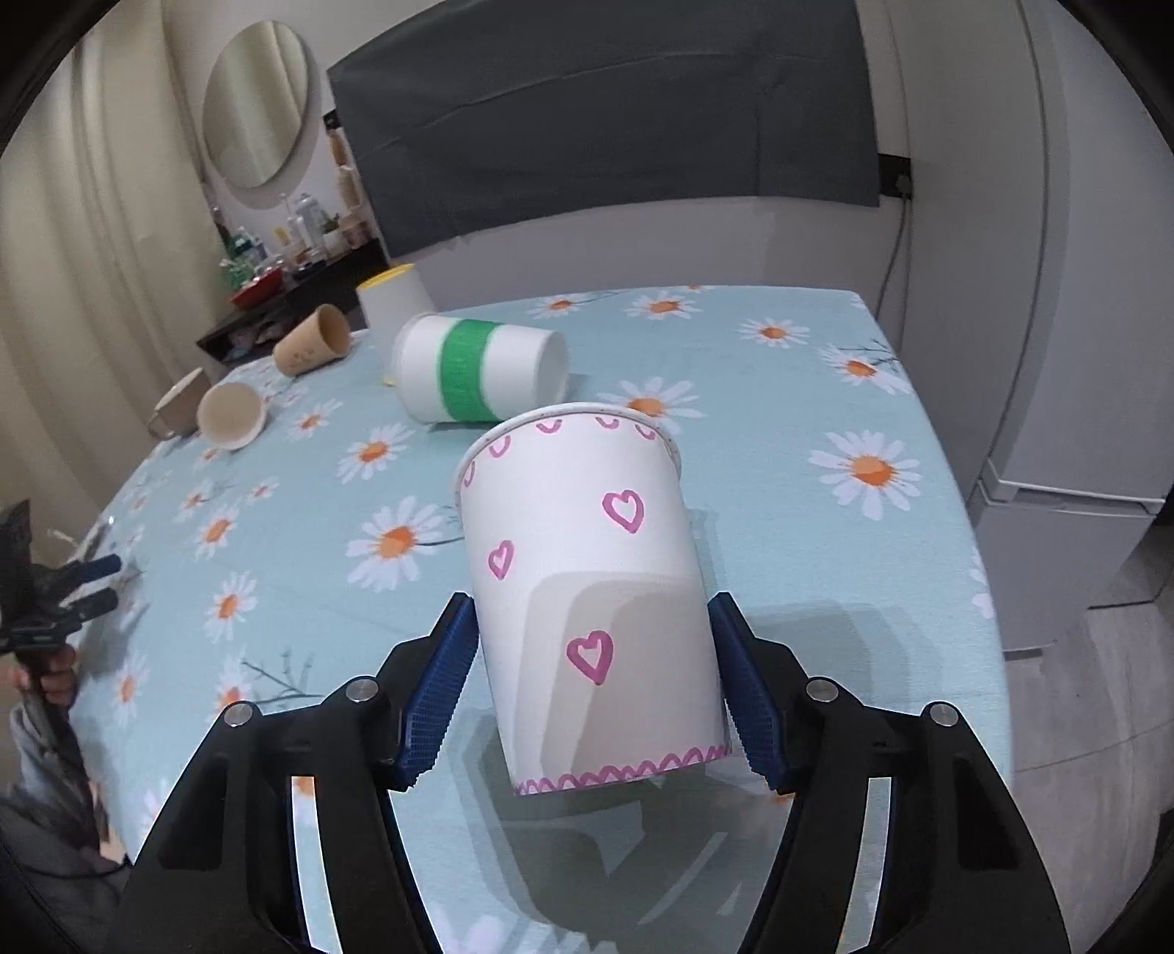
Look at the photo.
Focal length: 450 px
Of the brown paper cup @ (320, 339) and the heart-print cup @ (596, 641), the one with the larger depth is the brown paper cup.
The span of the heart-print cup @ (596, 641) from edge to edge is 0.054 meters.
